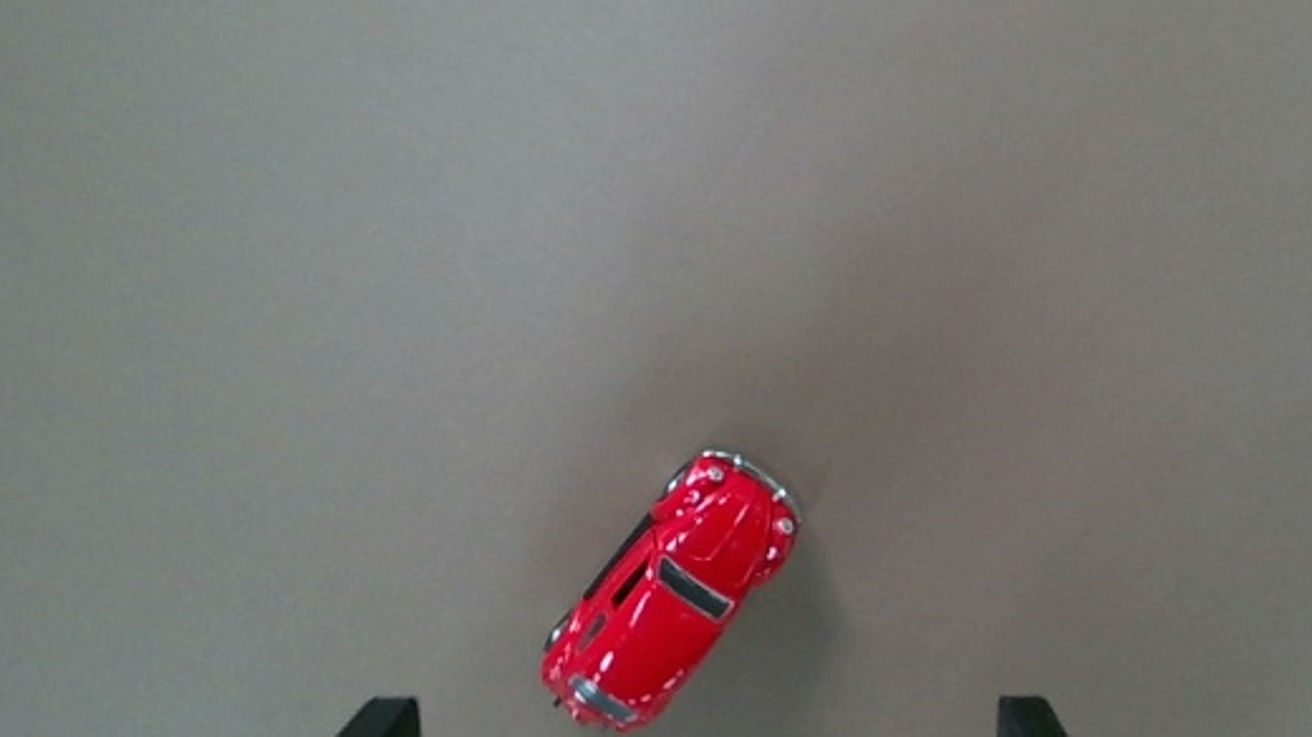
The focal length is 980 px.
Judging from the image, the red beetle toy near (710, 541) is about 104mm long.
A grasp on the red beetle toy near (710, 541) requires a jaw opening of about 43mm.
